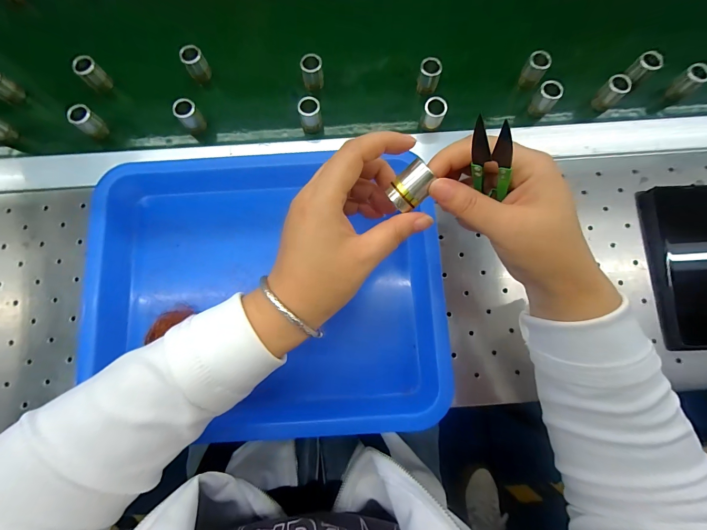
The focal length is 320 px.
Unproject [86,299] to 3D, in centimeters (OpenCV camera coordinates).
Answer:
(-24.6, 3.2, 29.2)

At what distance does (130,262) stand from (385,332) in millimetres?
267

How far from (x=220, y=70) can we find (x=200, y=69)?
0.064 m

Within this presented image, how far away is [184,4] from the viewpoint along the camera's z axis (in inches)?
16.47

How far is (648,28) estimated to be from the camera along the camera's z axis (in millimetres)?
471

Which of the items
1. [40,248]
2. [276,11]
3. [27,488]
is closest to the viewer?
[27,488]

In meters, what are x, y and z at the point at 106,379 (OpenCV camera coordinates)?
(-0.151, 0.070, 0.193)

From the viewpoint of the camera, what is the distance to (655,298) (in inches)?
12.68

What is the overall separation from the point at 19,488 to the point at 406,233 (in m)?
0.254

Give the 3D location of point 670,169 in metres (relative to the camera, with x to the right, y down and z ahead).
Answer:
(0.340, -0.103, 0.340)

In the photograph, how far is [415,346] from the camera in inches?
12.03

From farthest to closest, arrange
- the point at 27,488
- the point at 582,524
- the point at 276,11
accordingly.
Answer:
the point at 276,11
the point at 582,524
the point at 27,488

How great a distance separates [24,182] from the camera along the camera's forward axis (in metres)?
0.352

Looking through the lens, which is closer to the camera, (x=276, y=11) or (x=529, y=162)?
(x=529, y=162)

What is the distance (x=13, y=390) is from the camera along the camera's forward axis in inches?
11.99

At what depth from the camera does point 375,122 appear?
0.359 meters

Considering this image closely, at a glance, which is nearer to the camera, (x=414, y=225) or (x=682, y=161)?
(x=414, y=225)

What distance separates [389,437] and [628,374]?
0.971ft

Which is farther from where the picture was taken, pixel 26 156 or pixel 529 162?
pixel 26 156

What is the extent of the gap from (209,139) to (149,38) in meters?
0.206

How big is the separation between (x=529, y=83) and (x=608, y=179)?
13.7cm

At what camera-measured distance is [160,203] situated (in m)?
0.336

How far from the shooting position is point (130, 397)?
185 millimetres
